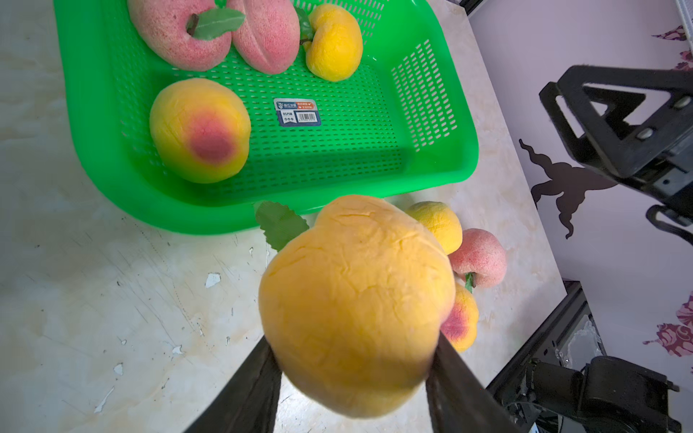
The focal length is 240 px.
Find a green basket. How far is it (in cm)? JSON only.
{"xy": [209, 214], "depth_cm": 14.7}
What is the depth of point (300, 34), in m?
0.28
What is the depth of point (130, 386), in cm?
18.0
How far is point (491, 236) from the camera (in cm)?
34.3
